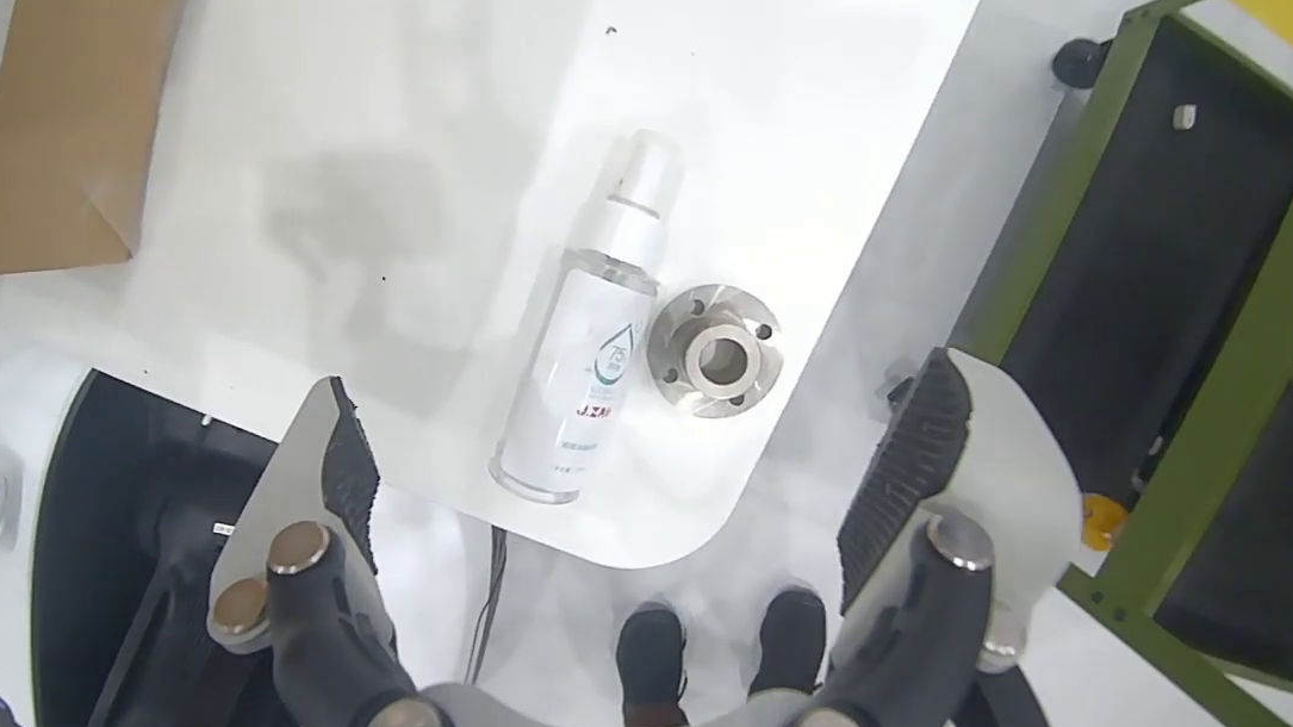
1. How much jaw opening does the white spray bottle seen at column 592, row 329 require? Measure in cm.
Around 4 cm, I'd say.
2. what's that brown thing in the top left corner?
looks like a cardboard box
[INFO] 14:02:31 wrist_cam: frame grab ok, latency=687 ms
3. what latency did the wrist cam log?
The wrist cam logged a latency of 687 ms.
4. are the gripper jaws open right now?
yes, they're open
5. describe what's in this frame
An open two-jaw gripper is over a white table holding a clear bottle with a white label and a round metal flange, with a green-framed cart to the right and someone's dark shoes below.
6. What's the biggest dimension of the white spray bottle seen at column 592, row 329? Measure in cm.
Around 16 cm long.
